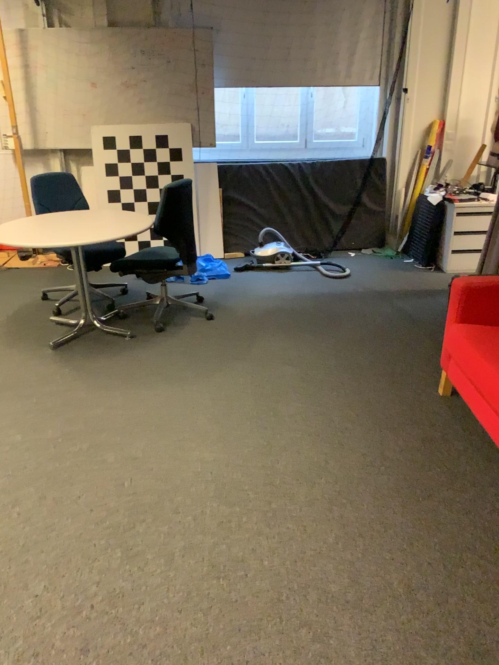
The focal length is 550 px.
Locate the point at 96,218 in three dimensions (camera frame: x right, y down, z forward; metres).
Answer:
(-1.03, -0.72, 3.75)

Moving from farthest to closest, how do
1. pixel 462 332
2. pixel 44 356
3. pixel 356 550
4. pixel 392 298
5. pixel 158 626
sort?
pixel 392 298 → pixel 44 356 → pixel 462 332 → pixel 356 550 → pixel 158 626

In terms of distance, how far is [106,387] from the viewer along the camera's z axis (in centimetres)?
304

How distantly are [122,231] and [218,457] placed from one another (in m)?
1.73

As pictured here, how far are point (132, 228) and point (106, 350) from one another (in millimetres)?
793

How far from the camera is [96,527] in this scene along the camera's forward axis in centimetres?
204

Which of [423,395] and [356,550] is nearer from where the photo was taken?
[356,550]

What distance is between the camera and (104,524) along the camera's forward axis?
6.74ft

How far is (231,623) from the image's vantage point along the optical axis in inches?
65.5

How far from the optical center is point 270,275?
191 inches

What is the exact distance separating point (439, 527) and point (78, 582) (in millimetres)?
1276

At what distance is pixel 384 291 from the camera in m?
4.47

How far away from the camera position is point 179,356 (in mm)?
3400

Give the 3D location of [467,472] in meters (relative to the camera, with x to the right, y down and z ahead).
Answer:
(0.92, 0.62, 2.31)

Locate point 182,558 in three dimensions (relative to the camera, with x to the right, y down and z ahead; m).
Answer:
(-0.23, 0.80, 1.90)

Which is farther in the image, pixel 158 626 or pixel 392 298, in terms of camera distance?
pixel 392 298

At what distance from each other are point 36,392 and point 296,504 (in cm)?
161

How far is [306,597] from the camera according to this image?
1.75 metres

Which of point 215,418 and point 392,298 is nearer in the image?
point 215,418

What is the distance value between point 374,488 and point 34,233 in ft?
8.14

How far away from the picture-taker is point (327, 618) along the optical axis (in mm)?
1680

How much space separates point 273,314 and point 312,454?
171cm

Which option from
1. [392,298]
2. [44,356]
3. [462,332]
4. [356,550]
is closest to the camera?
[356,550]
